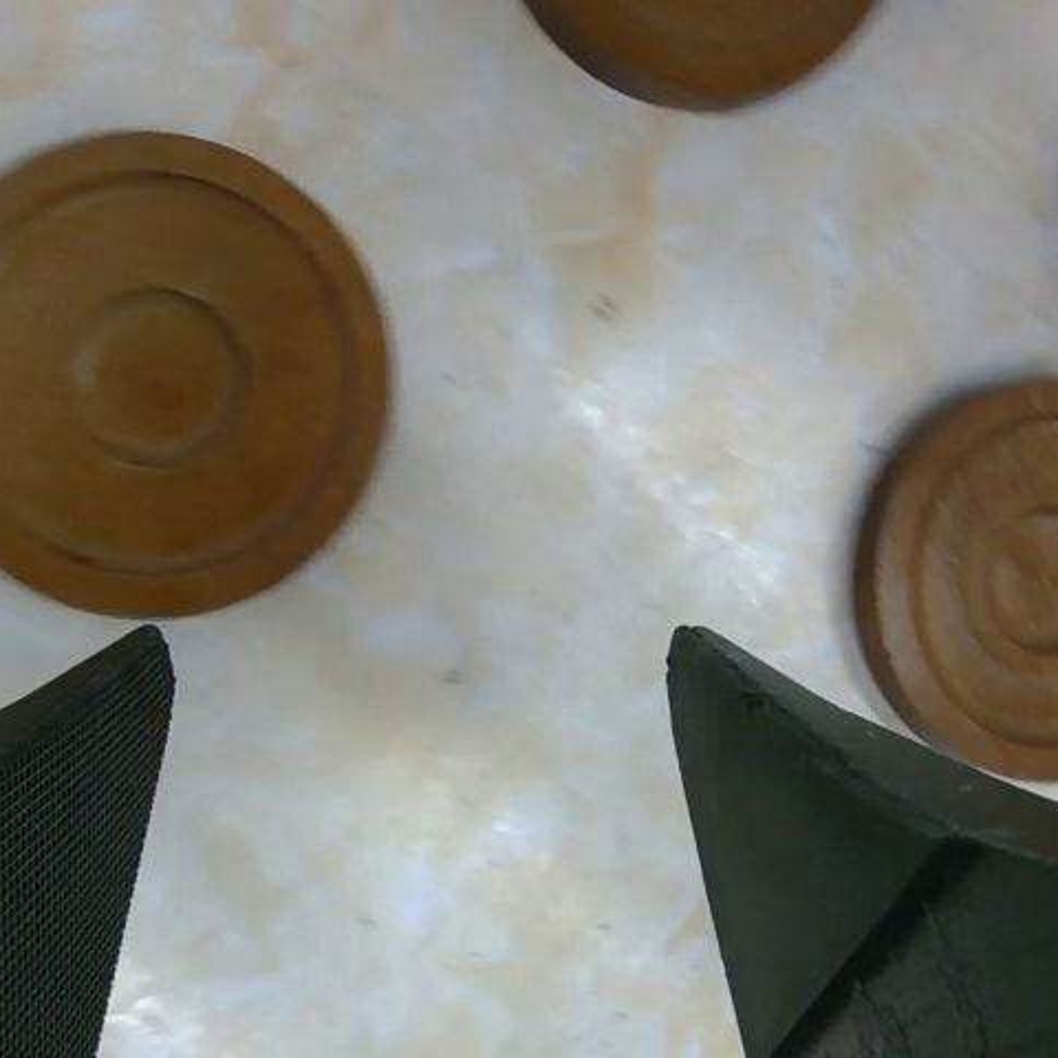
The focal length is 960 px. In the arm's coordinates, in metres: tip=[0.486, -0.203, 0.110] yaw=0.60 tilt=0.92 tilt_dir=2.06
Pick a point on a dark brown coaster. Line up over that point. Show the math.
Dark brown coaster: pixel (146, 362)
Spot straight below the gripper: (370, 624)
Error right in the picture ≈ -0.053 m
Error up in the picture ≈ 0.059 m
Picture right, in the arm's axes = (cos(yaw), sin(yaw)) = (cos(0.60), sin(0.60)) = (0.825, 0.565)
Picture up, in the arm's axes = (-sin(yaw), cos(yaw)) = (-0.565, 0.825)
Move = error right × picture right + error up × picture up = -0.053 × (0.825, 0.565) + 0.059 × (-0.565, 0.825) = (-0.077, 0.019) m
New position = tip + move = (0.486, -0.203) + (-0.077, 0.019) = (0.409, -0.184) m
Length of the move = √((-0.077)² + 0.019²) = 0.079 m
Lined up to begin with (within 0.02 m)? 0.079 ≥ 0.02, so no
